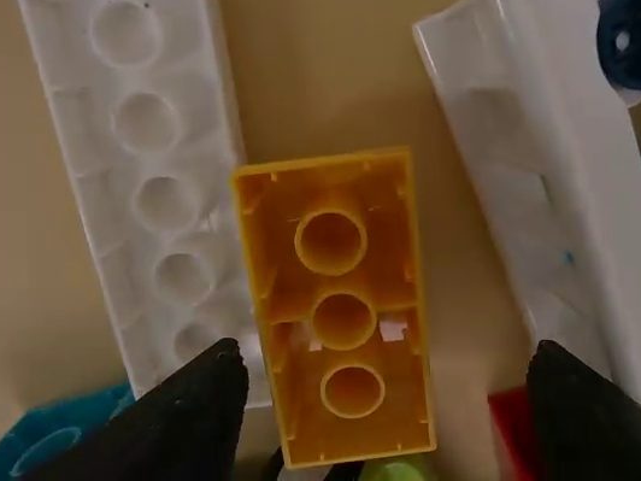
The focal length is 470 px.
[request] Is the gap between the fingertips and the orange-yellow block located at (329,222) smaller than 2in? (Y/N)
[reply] Y
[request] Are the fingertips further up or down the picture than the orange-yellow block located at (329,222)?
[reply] down
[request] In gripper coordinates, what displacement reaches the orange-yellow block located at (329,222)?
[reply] left 0.4in, then up 1.1in, then forward 0.4in
